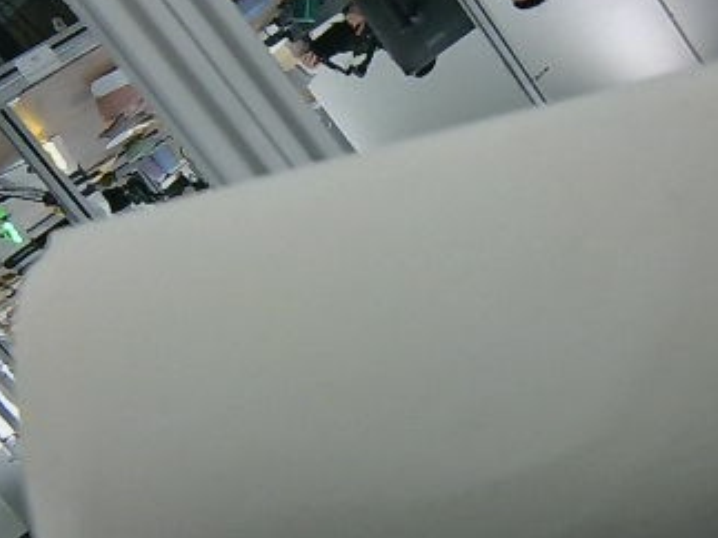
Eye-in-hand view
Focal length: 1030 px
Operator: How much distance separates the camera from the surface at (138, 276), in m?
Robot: ~0.119 meters
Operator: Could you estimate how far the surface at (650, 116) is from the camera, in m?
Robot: ~0.102 meters
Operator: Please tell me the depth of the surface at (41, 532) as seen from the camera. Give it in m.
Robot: ~0.121 meters
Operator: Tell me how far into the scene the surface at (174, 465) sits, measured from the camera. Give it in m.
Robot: ~0.112 meters
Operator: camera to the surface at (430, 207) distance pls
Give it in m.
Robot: ~0.107 meters
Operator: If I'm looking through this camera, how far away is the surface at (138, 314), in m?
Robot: ~0.117 meters
